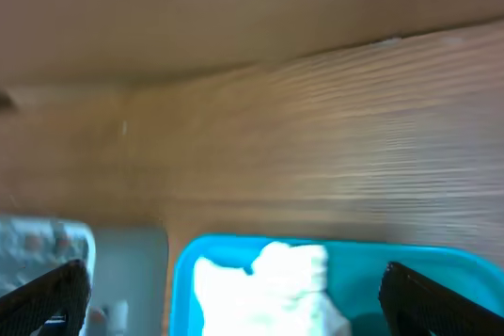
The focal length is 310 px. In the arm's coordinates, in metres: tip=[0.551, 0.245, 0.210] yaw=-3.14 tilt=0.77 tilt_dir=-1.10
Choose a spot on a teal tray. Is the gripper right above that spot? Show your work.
Teal tray: pixel (452, 266)
Spot straight below the gripper: (322, 254)
Offset right in the picture ≈ 0.099 m
Offset up in the picture ≈ -0.009 m
Picture right, in the arm's axes = (cos(yaw), sin(yaw)) = (cos(-3.14), sin(-3.14)) = (-1.000, -0.002)
Picture up, in the arm's axes = (-sin(yaw), cos(yaw)) = (0.002, -1.000)
Move = offset right × picture right + offset up × picture up = 0.099 × (-1.000, -0.002) + (-0.009) × (0.002, -1.000) = (-0.099, 0.009) m
New position = tip + move = (0.551, 0.245) + (-0.099, 0.009) = (0.452, 0.254) m
Length of the move = √((-0.099)² + 0.009²) = 0.099 m
Lined up (within 0.02 m)? 0.099 ≥ 0.02, so no
